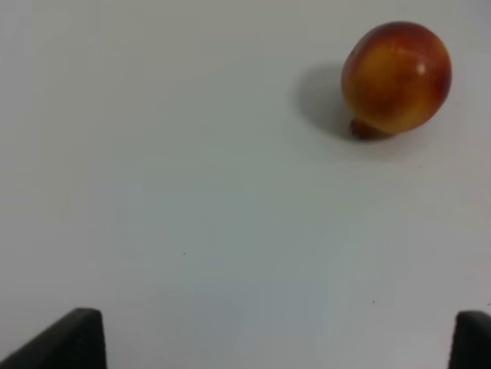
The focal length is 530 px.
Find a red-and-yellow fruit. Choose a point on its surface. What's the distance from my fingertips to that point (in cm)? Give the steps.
Where the fingertips would meet: at (274, 342), depth ≈ 12.4 cm
Red-and-yellow fruit: at (397, 79), depth ≈ 35.9 cm
Ahead = object depth − fingertip depth = 35.9 − 12.4 = 23.5 cm
Right of the fingertips ≈ 8.9 cm
Down from the fingertips ≈ -12.0 cm
Total distance = √(ahead² + right² + down²) = √(23.5² + 8.9² + (-12.0)²) = 27.8 cm
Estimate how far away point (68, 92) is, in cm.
43.2
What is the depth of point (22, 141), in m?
0.407
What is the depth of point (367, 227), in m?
0.379
